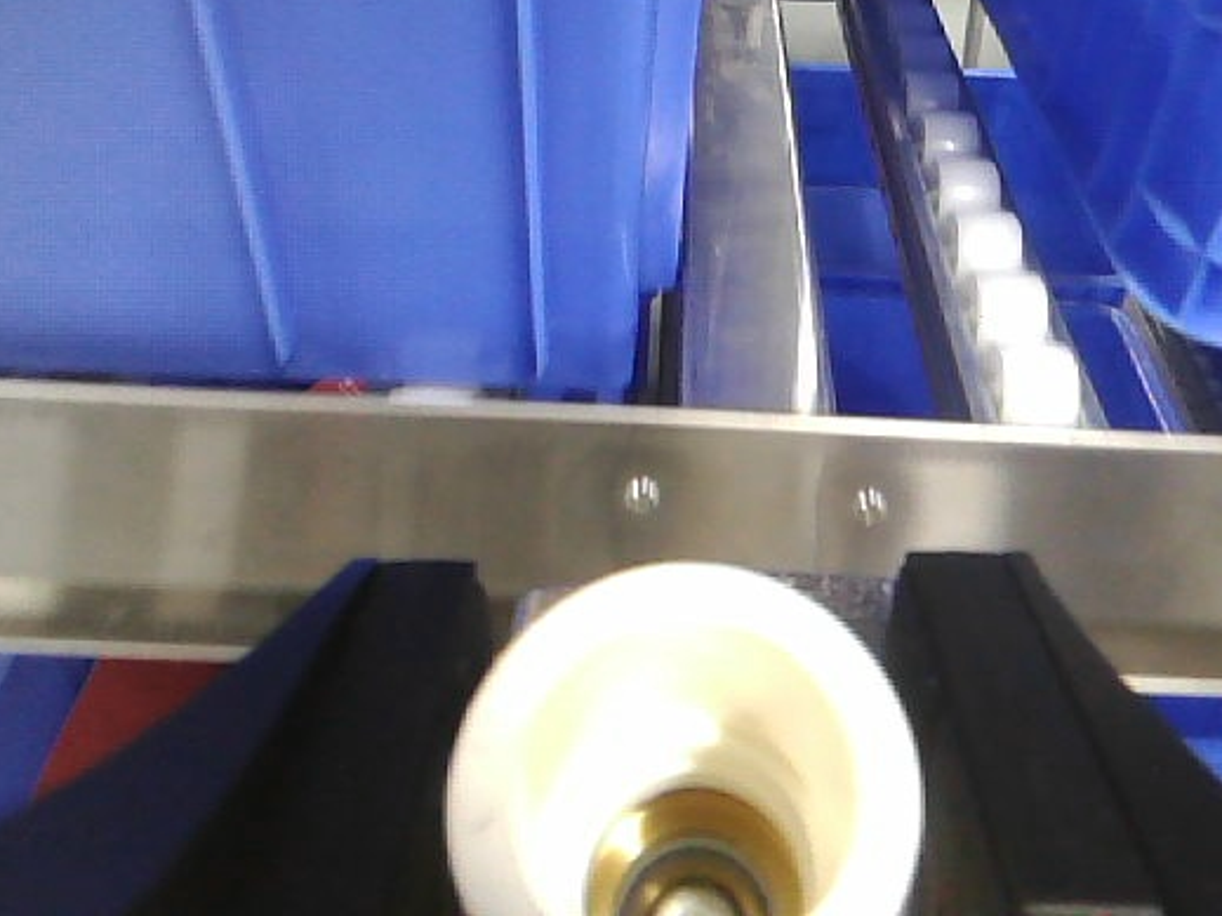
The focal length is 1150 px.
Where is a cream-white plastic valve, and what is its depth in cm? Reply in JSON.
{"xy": [679, 681], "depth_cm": 10.2}
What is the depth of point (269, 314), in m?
0.32
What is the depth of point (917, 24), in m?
0.52
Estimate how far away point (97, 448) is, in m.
0.28
